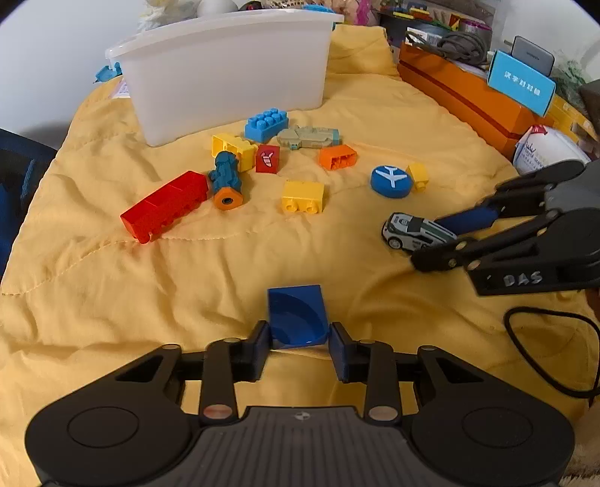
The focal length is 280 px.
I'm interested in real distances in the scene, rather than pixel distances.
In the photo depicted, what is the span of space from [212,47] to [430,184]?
265mm

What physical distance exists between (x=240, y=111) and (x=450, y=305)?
1.003ft

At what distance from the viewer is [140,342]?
0.15 metres

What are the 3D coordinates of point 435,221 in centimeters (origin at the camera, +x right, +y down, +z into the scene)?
(10.9, -3.7, 20.6)

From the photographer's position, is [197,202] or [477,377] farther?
[197,202]

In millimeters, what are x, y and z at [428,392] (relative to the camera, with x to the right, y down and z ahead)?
(39, 39, 74)

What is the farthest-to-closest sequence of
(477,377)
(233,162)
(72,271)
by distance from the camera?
(233,162)
(72,271)
(477,377)

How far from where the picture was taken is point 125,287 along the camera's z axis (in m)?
0.17

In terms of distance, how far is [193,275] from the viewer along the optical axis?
0.18 m

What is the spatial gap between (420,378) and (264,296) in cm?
11.4

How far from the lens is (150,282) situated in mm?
173

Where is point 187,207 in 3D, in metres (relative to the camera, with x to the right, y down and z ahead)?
(-0.091, -0.048, 0.212)

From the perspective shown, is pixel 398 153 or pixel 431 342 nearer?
pixel 431 342

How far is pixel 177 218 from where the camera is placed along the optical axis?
0.21 m

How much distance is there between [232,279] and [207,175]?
4.66 inches

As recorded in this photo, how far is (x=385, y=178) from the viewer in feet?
0.78

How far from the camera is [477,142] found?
304mm

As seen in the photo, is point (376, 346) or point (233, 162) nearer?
point (376, 346)

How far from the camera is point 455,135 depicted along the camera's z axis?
12.32 inches

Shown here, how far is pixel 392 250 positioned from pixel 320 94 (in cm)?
25.3

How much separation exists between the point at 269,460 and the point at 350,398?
0.10 m

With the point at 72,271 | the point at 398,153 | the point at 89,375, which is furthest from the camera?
the point at 398,153

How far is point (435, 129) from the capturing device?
319 mm
